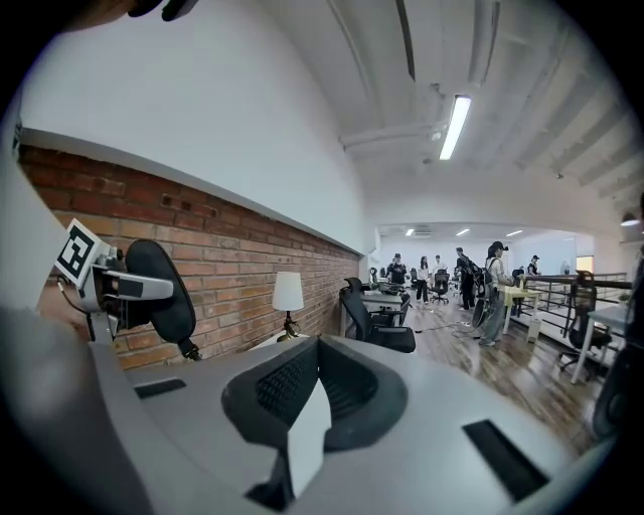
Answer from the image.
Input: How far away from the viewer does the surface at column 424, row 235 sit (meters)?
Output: 4.01 meters.
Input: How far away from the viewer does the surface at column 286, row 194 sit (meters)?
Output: 0.76 meters.
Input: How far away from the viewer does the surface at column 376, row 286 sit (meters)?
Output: 2.38 meters.
